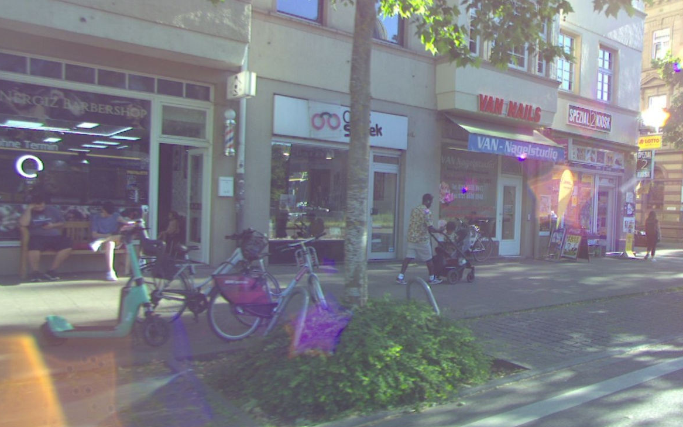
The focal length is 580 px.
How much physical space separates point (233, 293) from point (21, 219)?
482 cm

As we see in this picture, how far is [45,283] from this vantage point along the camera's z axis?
8.96 m

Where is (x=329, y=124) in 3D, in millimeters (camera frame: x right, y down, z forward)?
(-220, -1813, 12454)

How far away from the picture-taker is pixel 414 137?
45.3ft

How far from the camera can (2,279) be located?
902 centimetres

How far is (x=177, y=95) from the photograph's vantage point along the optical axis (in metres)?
10.9

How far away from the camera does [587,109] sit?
17.7 metres

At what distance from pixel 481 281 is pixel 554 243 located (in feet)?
22.6

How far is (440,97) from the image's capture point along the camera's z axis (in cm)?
1415

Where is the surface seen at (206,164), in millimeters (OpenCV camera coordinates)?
(-2540, -895, 11383)

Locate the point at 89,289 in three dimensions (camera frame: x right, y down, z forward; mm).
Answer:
(-3499, 1032, 8540)

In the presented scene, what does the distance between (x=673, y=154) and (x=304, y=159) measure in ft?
70.0

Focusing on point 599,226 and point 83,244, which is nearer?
point 83,244

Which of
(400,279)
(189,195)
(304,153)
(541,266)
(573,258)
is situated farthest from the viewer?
(304,153)

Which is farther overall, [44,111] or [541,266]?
[541,266]

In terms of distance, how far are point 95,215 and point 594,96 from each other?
14934 millimetres

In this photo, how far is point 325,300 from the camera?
696 centimetres

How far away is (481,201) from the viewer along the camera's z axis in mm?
18963

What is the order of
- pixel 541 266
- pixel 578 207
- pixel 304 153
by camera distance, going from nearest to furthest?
1. pixel 541 266
2. pixel 578 207
3. pixel 304 153

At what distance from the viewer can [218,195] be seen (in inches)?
441

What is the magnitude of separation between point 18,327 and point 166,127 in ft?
22.7

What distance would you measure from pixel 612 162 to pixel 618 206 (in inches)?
69.2
